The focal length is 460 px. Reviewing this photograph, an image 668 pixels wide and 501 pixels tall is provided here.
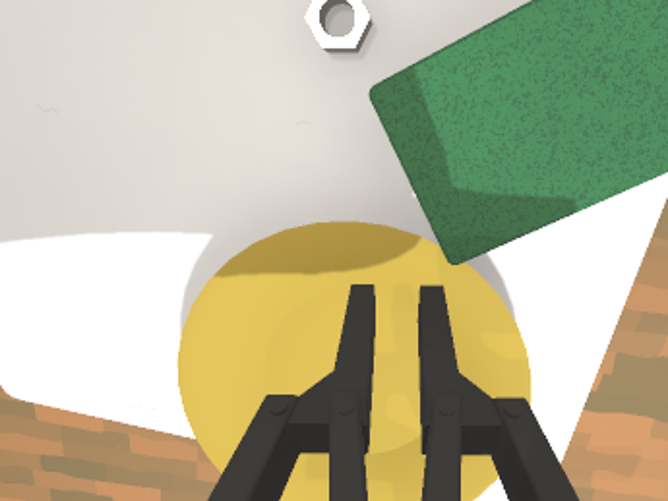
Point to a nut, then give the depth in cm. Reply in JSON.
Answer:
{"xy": [326, 4], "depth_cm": 16.1}

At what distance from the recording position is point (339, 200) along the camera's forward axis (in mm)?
185

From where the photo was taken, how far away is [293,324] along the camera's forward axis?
0.20 m

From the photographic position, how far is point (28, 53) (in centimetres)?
19.4

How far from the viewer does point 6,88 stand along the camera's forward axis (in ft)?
0.66

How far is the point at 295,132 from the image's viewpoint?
0.596 feet

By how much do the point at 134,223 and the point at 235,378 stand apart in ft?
0.26

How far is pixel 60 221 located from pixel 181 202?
54 millimetres

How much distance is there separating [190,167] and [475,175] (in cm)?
11.6

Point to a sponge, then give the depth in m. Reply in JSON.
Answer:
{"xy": [564, 99], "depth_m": 0.124}

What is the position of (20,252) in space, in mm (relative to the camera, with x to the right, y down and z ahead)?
(-134, 1, 219)

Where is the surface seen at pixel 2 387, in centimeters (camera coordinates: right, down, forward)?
(-15.7, 6.7, 24.2)

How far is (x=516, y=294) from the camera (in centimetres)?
18.1

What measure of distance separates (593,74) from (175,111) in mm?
150

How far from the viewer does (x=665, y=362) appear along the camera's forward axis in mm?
176

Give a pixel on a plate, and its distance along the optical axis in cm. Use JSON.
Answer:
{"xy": [293, 345], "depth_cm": 20.2}

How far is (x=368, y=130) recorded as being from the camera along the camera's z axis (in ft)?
0.58
